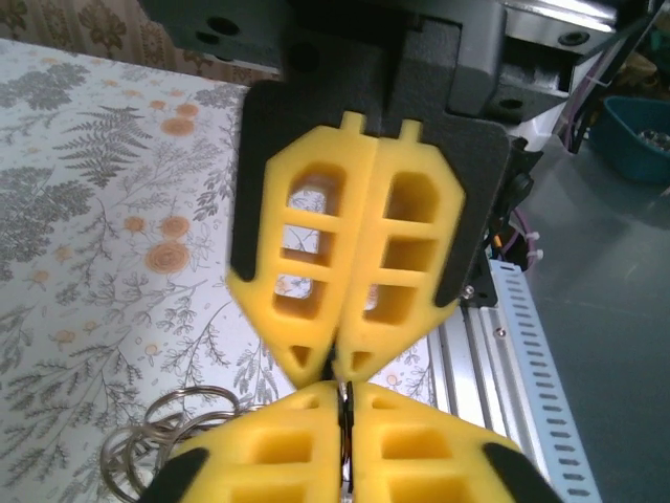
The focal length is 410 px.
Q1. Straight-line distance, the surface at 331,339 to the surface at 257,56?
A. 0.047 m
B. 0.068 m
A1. B.

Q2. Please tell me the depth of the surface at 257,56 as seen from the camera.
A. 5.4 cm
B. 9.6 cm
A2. B.

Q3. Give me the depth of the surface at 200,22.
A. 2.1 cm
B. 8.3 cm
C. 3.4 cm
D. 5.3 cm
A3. B.

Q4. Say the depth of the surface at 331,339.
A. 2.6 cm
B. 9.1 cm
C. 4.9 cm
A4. B.

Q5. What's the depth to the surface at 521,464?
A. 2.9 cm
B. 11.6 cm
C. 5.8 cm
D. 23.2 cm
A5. C.

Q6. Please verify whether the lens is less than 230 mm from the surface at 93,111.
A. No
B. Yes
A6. A.

